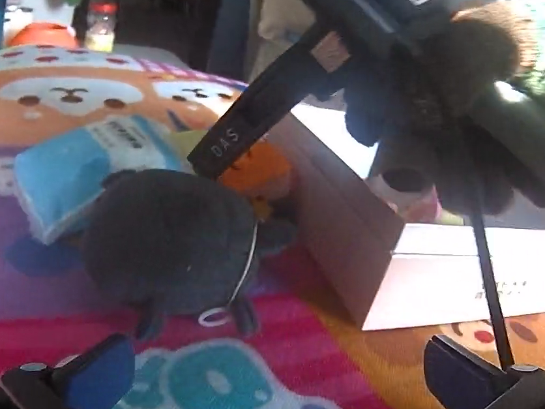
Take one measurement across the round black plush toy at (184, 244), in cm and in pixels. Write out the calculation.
True size ~ 7.8 cm
Endpoints: (148, 337), (210, 180)
Size in the image = sqrt((210 - 148)**2 + (337 - 180)**2) = 169 px
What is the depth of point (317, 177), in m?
0.32
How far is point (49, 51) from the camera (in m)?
0.57
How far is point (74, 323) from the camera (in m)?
0.22
